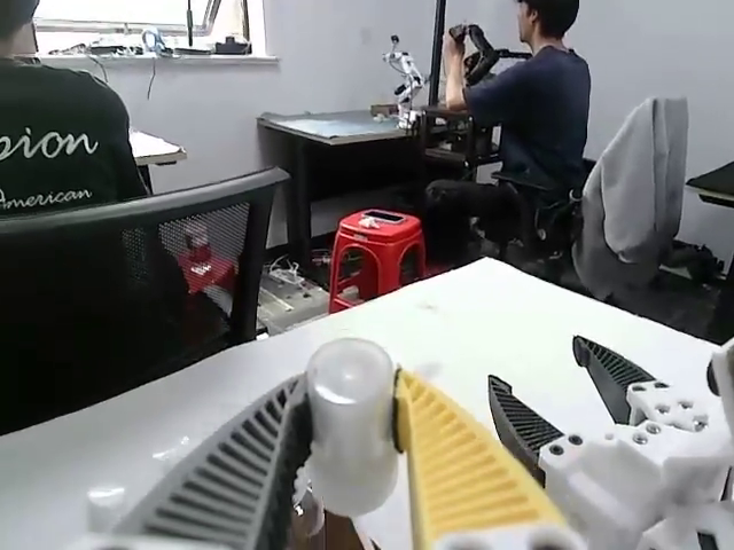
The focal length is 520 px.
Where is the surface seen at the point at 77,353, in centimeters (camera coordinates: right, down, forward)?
(-31.2, 8.3, 55.7)

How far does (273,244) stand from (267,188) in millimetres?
1880

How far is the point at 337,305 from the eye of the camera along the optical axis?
1.978 m

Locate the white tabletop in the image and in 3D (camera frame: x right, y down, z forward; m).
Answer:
[482,311], at (0.148, 0.046, 0.671)

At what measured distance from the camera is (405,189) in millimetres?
2468

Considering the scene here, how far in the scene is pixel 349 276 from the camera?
6.592 feet

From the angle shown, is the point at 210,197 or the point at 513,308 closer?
the point at 210,197

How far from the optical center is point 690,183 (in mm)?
1348

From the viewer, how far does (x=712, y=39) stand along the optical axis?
209.3cm

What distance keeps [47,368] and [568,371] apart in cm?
54.9

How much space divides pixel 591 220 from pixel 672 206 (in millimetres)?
252

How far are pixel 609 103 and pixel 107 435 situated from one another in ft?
8.706

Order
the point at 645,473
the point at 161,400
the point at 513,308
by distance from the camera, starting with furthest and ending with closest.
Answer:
the point at 513,308 → the point at 161,400 → the point at 645,473

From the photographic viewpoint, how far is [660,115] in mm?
1447

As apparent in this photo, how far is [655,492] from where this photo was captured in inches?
7.27

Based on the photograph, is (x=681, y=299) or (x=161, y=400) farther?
(x=681, y=299)

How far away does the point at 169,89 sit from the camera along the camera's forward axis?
1997mm

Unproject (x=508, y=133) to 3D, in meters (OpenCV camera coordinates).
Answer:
(0.506, -0.513, 1.867)
